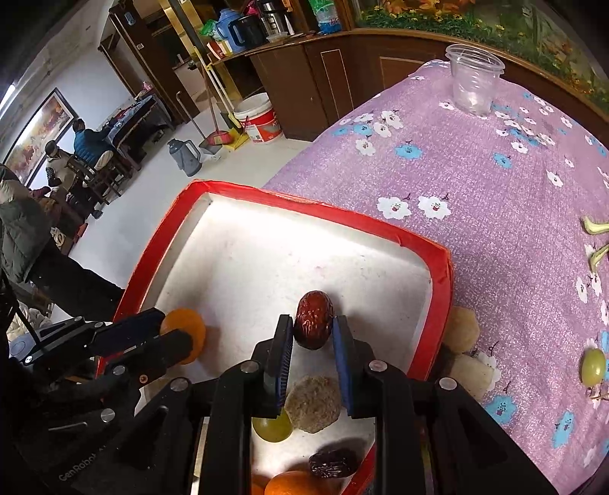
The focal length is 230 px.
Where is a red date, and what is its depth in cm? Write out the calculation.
Location: (314, 318)
Edges: (308, 349), (319, 290)
Apparent size = √((319 − 308)² + (349 − 290)²) = 60 px
Actual size ≈ 3.2 cm
Depth = focal length × actual size ÷ apparent size = 230 × 3.2 ÷ 60 = 12.3 cm
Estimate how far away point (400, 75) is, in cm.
82.1
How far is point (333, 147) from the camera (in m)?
0.20
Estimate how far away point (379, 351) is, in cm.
12.3
